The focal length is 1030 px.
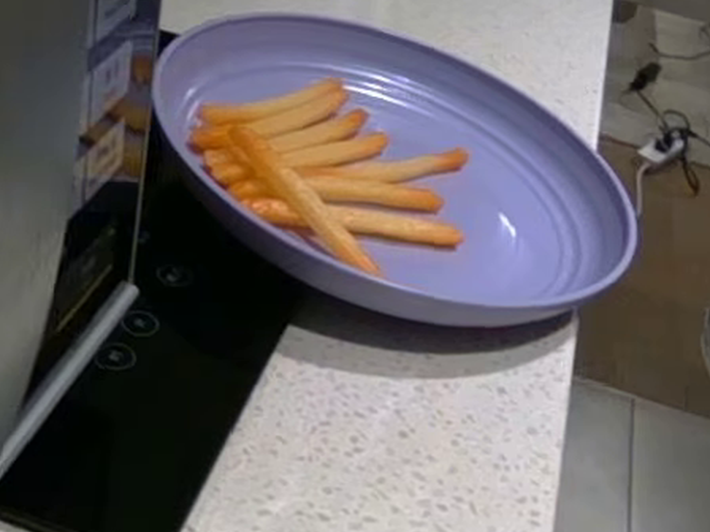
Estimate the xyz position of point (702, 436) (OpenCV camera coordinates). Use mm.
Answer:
(525, 264, 1651)

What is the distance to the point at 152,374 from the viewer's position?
12.30 inches

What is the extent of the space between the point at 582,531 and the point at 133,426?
3.988 feet

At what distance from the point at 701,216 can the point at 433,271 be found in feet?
6.340

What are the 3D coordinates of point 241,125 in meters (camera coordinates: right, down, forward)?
(-0.044, -0.052, 0.396)

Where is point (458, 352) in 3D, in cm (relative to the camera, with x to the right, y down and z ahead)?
(3.5, 3.1, 36.9)

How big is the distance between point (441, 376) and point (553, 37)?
0.350 metres

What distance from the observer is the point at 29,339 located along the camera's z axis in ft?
0.697

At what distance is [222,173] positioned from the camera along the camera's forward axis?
0.383m

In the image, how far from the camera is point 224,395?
314 millimetres

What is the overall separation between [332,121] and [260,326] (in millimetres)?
128

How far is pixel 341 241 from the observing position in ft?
1.215

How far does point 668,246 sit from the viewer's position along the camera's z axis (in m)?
2.077

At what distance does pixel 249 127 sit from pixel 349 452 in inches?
5.48

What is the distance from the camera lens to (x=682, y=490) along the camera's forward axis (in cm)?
153.6

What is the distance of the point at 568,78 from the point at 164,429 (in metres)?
0.388

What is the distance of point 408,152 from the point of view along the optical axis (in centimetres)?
46.6

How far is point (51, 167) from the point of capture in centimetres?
19.5
